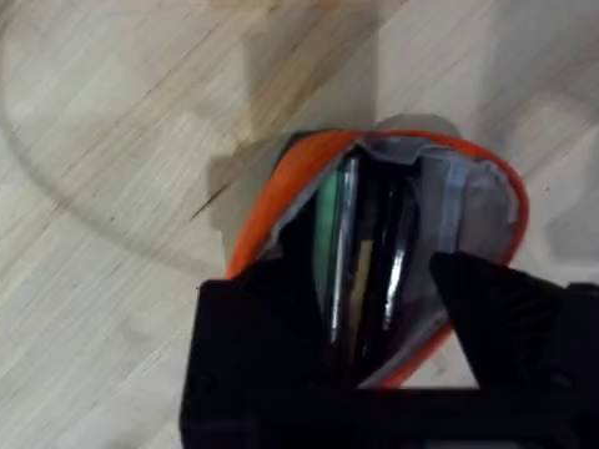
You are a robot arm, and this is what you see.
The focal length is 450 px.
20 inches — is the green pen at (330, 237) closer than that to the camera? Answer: Yes
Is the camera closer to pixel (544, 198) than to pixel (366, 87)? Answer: No
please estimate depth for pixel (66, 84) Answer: 9.2 inches
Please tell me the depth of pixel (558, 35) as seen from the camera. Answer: 10.6 inches
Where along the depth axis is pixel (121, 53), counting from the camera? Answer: 9.2 inches
